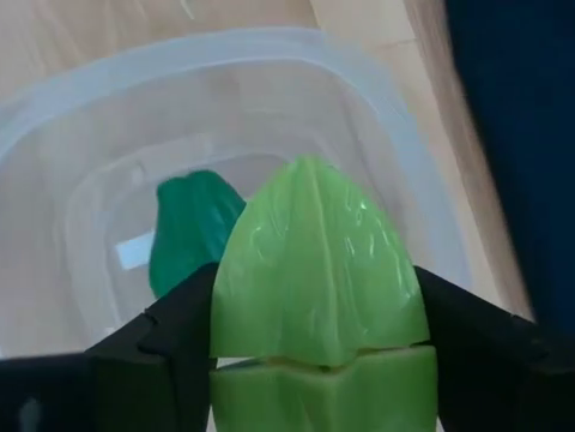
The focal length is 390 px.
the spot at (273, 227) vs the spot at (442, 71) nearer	the spot at (273, 227)
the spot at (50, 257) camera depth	6.2 inches
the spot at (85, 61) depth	6.4 inches
